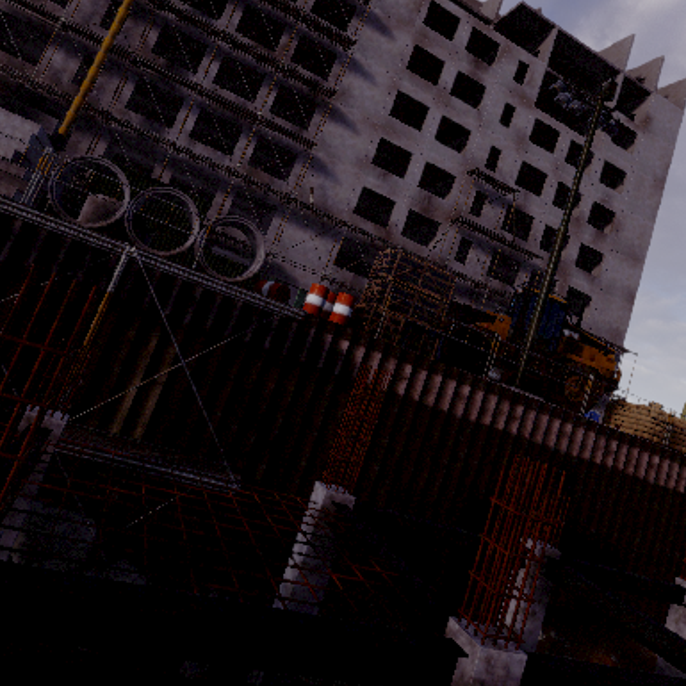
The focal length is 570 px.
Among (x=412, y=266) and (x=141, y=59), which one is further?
(x=141, y=59)

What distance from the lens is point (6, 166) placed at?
15481 millimetres

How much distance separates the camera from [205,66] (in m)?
35.9

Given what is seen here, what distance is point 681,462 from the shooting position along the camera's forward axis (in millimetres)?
19839

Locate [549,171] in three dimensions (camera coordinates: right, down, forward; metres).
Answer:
(17.52, -14.52, 45.32)

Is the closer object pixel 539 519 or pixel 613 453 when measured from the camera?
pixel 539 519

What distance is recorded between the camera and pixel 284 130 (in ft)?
119

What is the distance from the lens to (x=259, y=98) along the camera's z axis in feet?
122

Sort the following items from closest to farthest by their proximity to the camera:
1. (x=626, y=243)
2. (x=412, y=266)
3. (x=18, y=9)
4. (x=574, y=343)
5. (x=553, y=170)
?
(x=412, y=266) < (x=574, y=343) < (x=18, y=9) < (x=553, y=170) < (x=626, y=243)

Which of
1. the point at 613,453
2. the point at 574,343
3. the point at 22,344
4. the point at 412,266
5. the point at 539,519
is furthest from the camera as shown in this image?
the point at 574,343

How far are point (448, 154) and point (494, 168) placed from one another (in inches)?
267

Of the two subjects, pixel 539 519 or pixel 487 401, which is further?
pixel 487 401

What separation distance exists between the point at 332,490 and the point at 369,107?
3523 centimetres

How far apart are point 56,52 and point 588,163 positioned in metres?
41.8

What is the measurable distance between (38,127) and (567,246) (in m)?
41.7

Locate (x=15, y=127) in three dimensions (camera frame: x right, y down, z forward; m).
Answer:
(-8.65, -5.83, 15.26)

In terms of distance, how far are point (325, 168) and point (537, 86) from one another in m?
20.4

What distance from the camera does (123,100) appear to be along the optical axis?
114 feet

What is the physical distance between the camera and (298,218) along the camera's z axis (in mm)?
38785

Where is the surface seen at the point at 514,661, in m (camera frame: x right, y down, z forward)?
(1.77, 3.17, 6.10)

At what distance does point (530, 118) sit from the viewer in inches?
1746

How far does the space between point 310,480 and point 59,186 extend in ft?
31.2

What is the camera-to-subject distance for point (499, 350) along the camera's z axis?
21.0 metres
